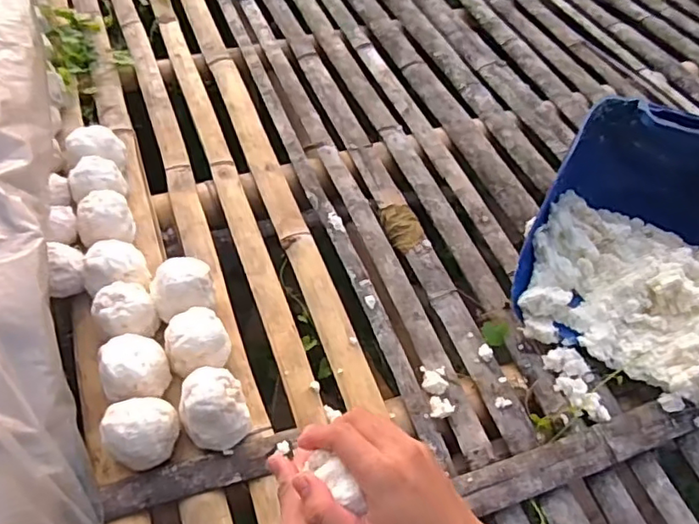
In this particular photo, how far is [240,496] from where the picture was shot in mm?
592

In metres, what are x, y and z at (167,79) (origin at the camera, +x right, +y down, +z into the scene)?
(-0.322, -0.323, 1.040)

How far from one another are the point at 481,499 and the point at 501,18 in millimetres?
928

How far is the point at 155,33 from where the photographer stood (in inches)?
44.30

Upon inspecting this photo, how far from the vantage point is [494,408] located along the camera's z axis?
2.161 ft

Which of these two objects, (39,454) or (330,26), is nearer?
(39,454)

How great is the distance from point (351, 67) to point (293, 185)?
1.039ft

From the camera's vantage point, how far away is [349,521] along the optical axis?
381mm

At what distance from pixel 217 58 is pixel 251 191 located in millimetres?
357

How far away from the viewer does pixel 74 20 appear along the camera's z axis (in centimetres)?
111.1

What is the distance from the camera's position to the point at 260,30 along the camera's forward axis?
1.14 meters

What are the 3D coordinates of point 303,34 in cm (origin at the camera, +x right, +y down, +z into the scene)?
(-8.9, -43.9, 112.9)

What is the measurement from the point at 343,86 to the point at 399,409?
601 millimetres

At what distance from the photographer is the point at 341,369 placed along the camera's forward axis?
684 mm

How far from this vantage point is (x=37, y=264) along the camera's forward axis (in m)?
0.64

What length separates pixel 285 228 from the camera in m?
0.81

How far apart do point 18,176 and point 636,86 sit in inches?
38.44

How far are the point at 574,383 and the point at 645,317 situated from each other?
0.12m

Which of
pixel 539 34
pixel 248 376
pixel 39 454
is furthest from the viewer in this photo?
pixel 539 34

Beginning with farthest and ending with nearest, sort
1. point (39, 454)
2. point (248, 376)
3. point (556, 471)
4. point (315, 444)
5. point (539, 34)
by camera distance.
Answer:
point (539, 34), point (248, 376), point (556, 471), point (39, 454), point (315, 444)

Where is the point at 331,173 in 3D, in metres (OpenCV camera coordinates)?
(-0.027, -0.134, 0.884)

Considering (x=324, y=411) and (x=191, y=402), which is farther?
(x=324, y=411)

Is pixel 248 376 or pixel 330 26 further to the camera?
pixel 330 26
